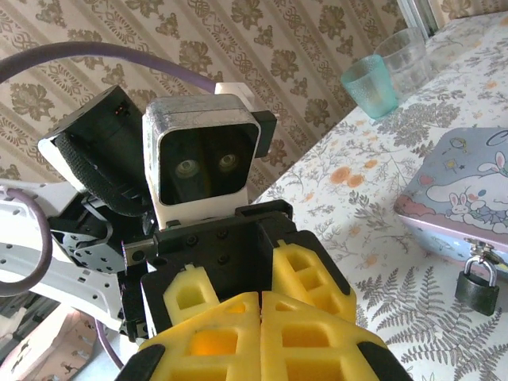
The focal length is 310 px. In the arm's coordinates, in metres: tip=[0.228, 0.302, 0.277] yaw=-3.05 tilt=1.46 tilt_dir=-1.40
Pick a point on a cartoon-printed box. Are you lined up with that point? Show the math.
Cartoon-printed box: pixel (456, 186)
Going straight down, the gripper lands: below the image
Gap right in the image: about 0.108 m
Gap up in the image: about 0.193 m
Image right, in the arm's axes = (cos(yaw), sin(yaw)) = (cos(-3.05), sin(-3.05)) = (-0.996, -0.091)
Image up, in the arm's axes = (-sin(yaw), cos(yaw)) = (0.091, -0.996)
Move = gap right * image right + gap up * image up = 0.108 * (-0.996, -0.091) + 0.193 * (0.091, -0.996) = (-0.090, -0.202) m
Target = tip + move = (0.228, 0.302) + (-0.090, -0.202) = (0.138, 0.100) m
Length of the move = sqrt((-0.090)^2 + (-0.202)^2) = 0.221 m
Lined up (within 0.02 m)? 0.221 >= 0.02, so no
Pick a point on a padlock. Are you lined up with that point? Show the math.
Padlock: pixel (478, 282)
Going straight down, the gripper lands: below the image
Gap right in the image: about 0.076 m
Gap up in the image: about 0.127 m
Image right, in the arm's axes = (cos(yaw), sin(yaw)) = (cos(-3.05), sin(-3.05)) = (-0.996, -0.091)
Image up, in the arm's axes = (-sin(yaw), cos(yaw)) = (0.091, -0.996)
Move = gap right * image right + gap up * image up = 0.076 * (-0.996, -0.091) + 0.127 * (0.091, -0.996) = (-0.064, -0.133) m
Target = tip + move = (0.228, 0.302) + (-0.064, -0.133) = (0.164, 0.169) m
Length of the move = sqrt((-0.064)^2 + (-0.133)^2) = 0.148 m
Lined up (within 0.02 m)? 0.148 >= 0.02, so no
